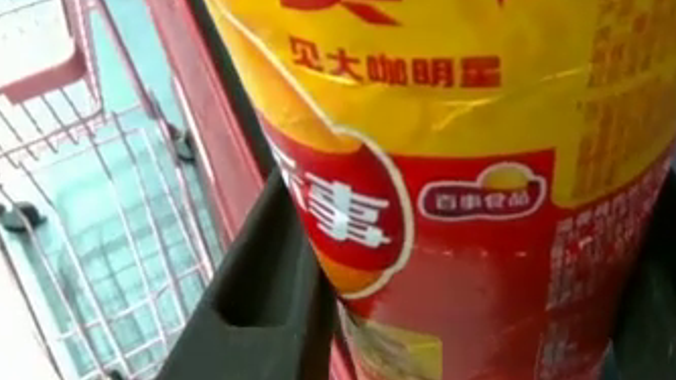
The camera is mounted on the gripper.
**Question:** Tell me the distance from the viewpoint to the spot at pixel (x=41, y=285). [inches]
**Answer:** approx. 55.3 inches

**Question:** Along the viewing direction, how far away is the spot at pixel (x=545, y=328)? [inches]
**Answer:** approx. 3.4 inches

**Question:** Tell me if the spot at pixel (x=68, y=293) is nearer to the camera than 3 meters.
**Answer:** yes

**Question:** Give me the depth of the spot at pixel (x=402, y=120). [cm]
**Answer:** approx. 6.1 centimeters

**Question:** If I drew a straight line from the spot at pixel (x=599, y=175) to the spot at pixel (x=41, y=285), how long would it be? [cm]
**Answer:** approx. 148.0 centimeters

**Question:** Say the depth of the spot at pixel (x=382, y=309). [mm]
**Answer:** approx. 89 millimeters

